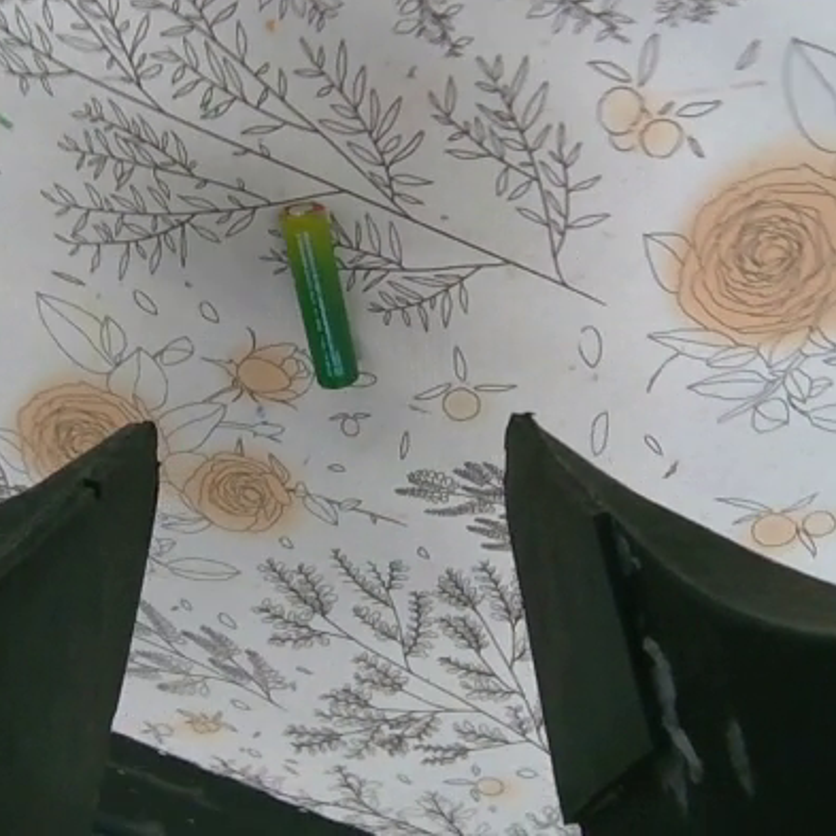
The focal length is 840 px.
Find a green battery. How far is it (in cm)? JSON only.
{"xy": [307, 235], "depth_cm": 17.9}
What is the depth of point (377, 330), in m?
0.20
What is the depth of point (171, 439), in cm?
21.7
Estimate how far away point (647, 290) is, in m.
0.19
